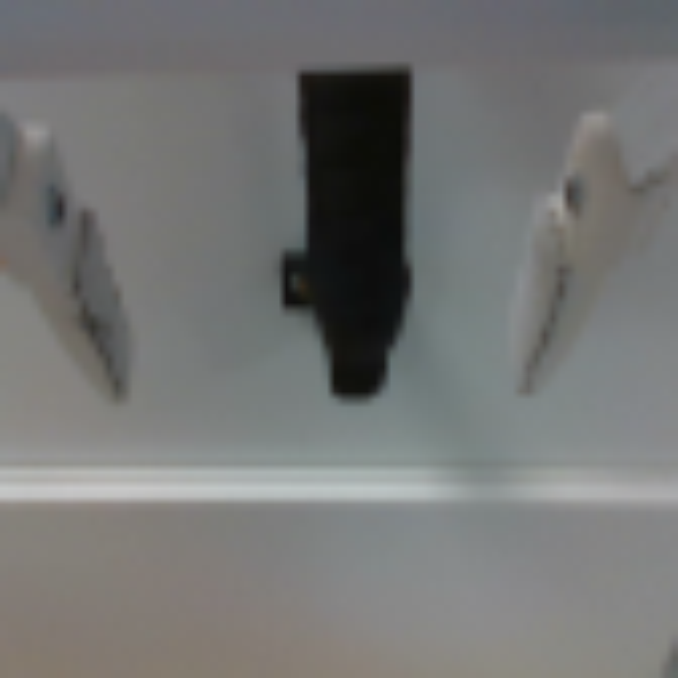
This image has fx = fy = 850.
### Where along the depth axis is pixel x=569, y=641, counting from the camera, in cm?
42 cm

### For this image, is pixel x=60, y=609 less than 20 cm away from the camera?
no

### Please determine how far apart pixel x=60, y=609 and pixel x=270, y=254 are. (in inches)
9 in

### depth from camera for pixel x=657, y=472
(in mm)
370 mm

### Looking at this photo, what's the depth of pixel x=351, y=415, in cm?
36 cm

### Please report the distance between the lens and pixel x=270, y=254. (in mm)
316 mm

